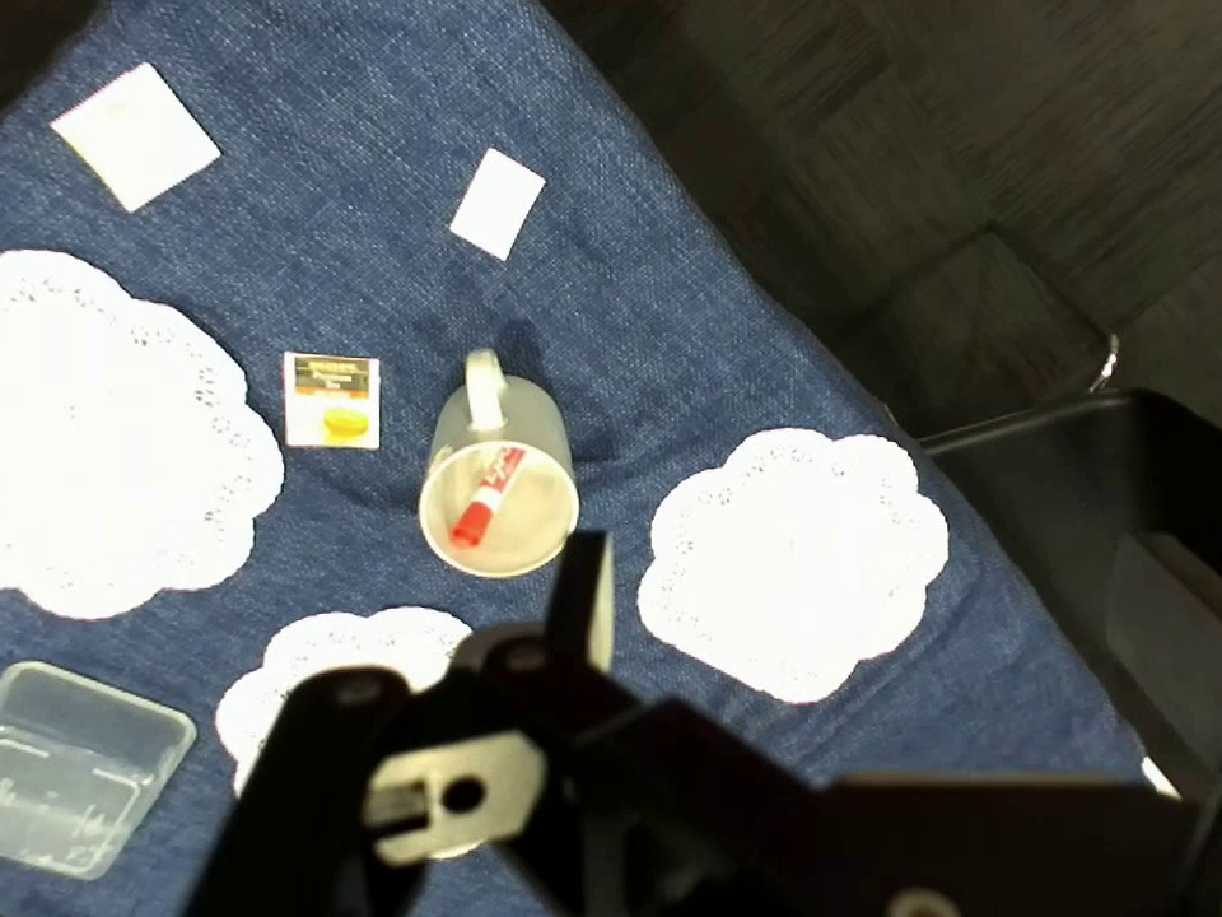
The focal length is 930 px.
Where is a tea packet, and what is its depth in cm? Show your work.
Position in the image: (332, 403)
Edge pixels: (284, 400), (378, 400)
Size in pixels = 378 - 284 = 94 px
True size ~ 5.9 cm
Distance = focal length * true size / size in pixels = 930 * 5.9 / 94 = 58.4 cm
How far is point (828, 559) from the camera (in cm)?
74.7
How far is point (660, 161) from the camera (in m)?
0.593
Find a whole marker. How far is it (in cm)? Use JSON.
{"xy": [484, 501], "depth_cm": 53.6}
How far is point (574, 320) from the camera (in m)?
0.618
